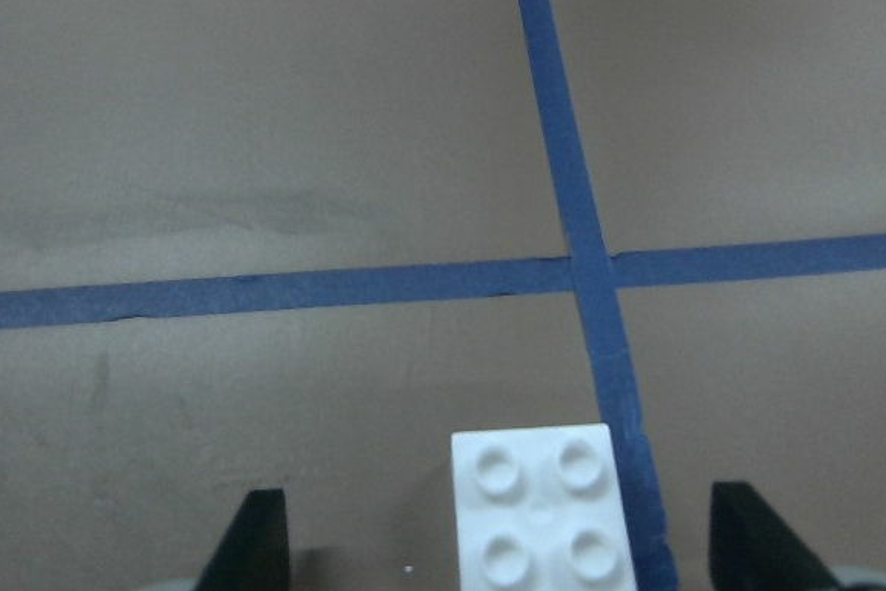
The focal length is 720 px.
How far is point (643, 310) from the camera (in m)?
0.181
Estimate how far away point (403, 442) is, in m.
0.165
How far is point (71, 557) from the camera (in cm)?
15.2
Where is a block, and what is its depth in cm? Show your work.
Position in the image: (539, 505)
Edge pixels: (457, 523), (622, 512)
Span in pixels = √((622 − 457)² + (523 − 512)²) = 165 px
Actual span ≈ 3.2 cm
Distance from the camera = focal length × actual span / span in pixels = 720 × 3.2 / 165 = 14.0 cm
